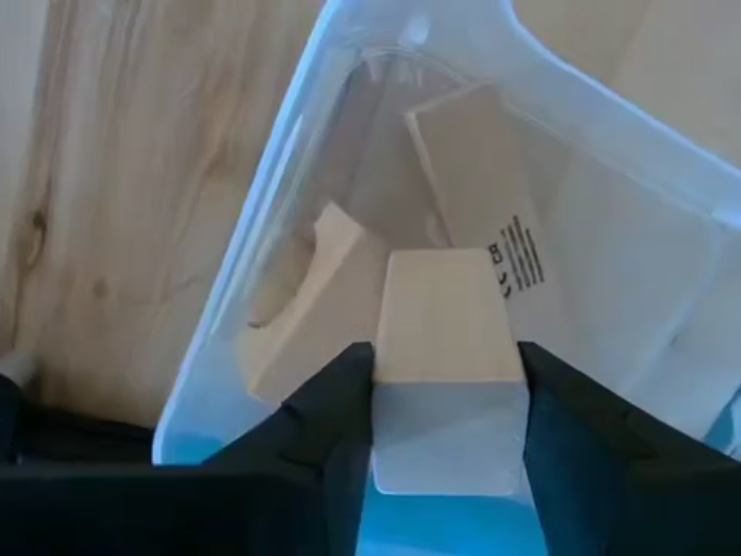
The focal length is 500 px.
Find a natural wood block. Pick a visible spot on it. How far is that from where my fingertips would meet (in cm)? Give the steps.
Where the fingertips would meet: at (444, 370), depth ≈ 11.0 cm
Natural wood block: at (328, 318), depth ≈ 15.0 cm
Forward = object depth − fingertip depth = 15.0 − 11.0 = 4.0 cm
Right of the fingertips ≈ -3.1 cm
Down from the fingertips ≈ -0.8 cm
Straight-line distance = √(forward² + right² + down²) = √(4.0² + (-3.1)² + (-0.8)²) = 5.1 cm
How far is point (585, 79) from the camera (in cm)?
17.8
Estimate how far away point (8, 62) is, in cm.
15.0
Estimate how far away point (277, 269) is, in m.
0.162
